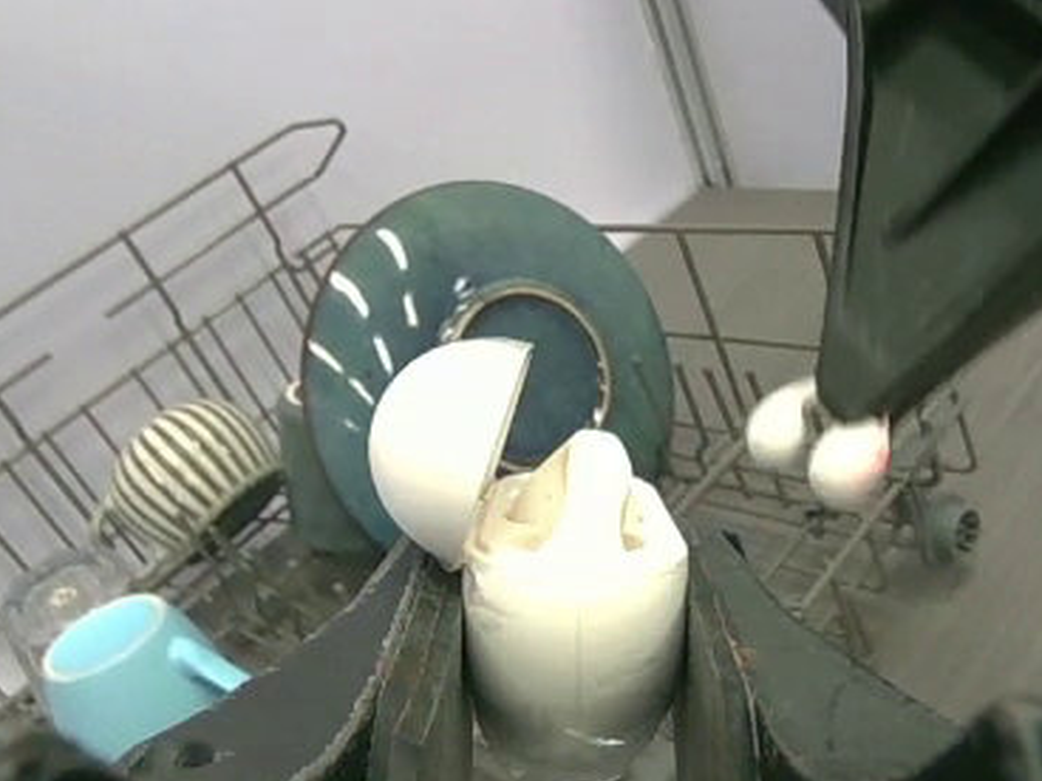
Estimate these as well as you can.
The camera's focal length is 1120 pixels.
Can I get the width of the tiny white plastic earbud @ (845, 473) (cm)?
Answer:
Approximately 1.5 cm.
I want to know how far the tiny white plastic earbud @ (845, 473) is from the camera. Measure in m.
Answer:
Approximately 0.214 m.
